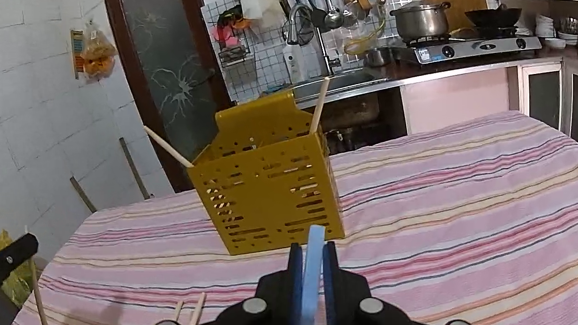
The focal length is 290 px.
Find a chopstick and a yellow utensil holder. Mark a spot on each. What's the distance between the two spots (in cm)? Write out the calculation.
Chopstick: pixel (313, 128), depth ≈ 28.4 cm
Yellow utensil holder: pixel (263, 181), depth ≈ 30.4 cm
Gap across the image ≈ 7.4 cm
Depth gap = 30.4 - 28.4 = 2.0 cm
Distance = √(gap across the image² + depth gap²) = √(7.4² + 2.0²) = 7.7 cm
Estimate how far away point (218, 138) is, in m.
0.362
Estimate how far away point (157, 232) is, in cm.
44.1
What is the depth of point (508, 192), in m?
0.293
